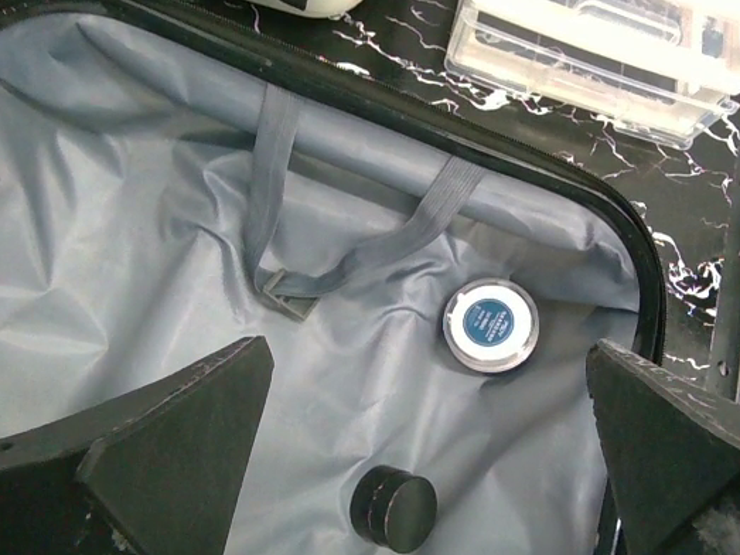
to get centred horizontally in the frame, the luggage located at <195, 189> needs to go right.
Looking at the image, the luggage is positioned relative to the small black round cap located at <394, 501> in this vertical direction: up.
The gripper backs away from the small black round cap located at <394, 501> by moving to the right.
